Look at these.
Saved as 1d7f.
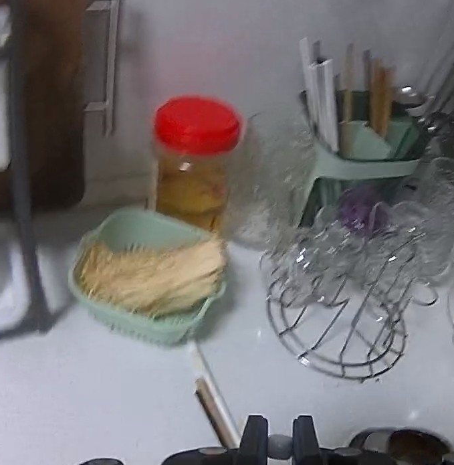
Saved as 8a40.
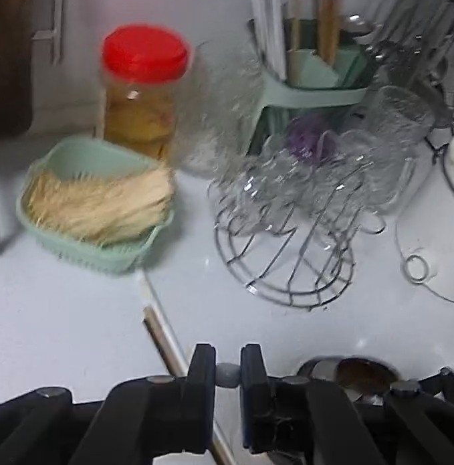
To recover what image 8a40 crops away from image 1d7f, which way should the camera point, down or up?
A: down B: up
B
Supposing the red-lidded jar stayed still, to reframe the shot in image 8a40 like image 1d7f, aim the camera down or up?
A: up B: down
A
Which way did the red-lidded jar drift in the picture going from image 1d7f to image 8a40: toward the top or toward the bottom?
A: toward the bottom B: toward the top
B
